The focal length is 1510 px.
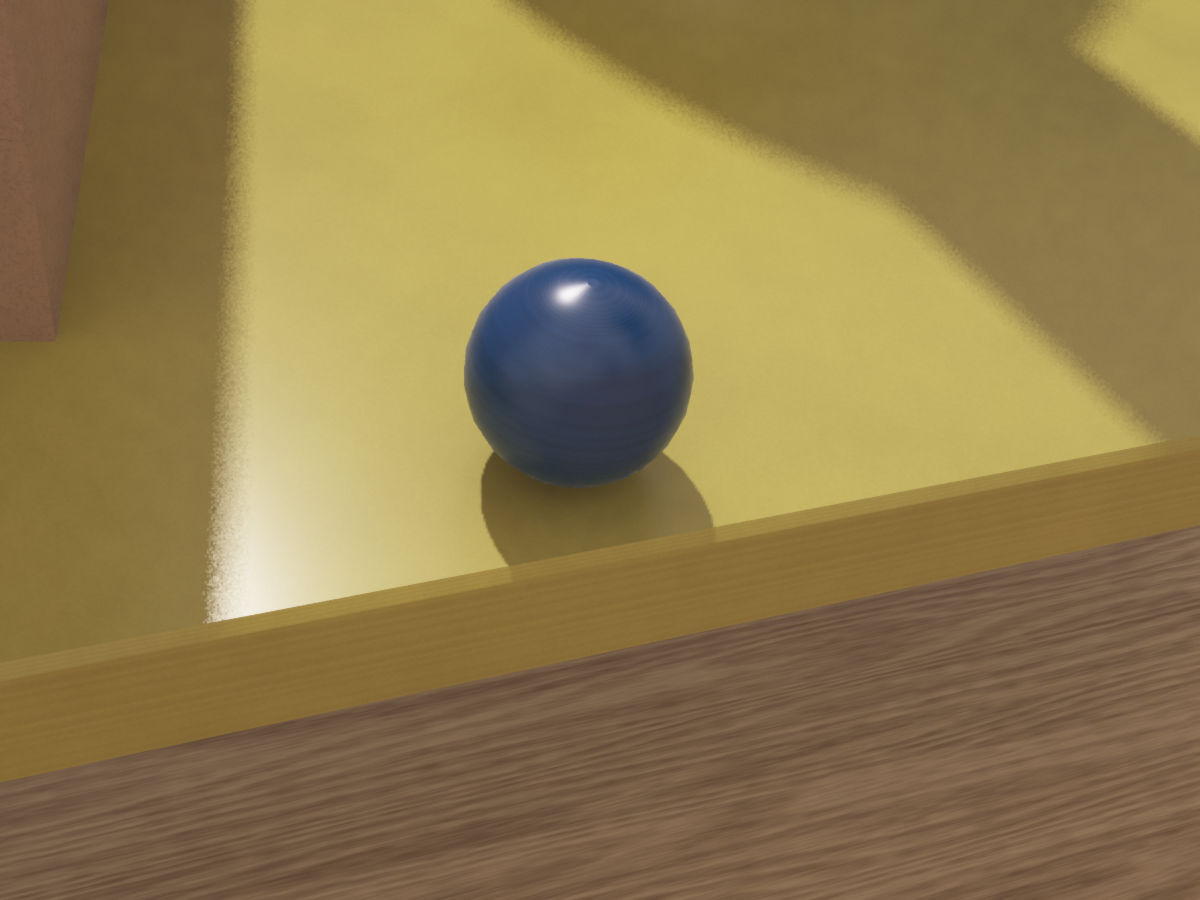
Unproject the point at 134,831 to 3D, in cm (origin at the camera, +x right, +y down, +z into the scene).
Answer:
(-37.9, 31.1, 123.4)

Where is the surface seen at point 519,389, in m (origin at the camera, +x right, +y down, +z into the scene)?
(-0.013, -0.010, 0.246)

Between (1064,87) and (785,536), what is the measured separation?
191 millimetres

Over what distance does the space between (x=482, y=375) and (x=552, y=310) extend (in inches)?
0.65

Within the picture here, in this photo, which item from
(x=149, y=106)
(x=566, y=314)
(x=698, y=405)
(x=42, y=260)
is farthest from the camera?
(x=149, y=106)

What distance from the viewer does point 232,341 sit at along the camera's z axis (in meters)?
0.287

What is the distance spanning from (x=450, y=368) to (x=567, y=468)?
48 millimetres

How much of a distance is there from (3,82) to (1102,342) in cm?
22.1

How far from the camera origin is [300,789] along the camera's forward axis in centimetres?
128.2

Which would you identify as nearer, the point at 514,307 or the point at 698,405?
the point at 514,307

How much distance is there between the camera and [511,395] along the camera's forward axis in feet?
0.810

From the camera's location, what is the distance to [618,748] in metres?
1.355

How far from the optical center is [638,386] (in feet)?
0.808

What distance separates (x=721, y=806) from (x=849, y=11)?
1009mm

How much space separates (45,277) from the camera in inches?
10.63

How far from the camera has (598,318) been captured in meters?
0.245

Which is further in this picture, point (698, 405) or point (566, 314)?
point (698, 405)

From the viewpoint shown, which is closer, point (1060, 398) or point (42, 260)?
point (42, 260)

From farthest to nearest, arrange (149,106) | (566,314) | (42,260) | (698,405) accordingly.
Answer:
(149,106)
(698,405)
(42,260)
(566,314)

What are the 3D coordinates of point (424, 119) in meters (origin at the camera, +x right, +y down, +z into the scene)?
(-0.041, -0.076, 0.349)

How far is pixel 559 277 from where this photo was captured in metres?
0.251

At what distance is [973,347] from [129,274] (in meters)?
0.172

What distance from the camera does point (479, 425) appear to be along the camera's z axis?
258 mm
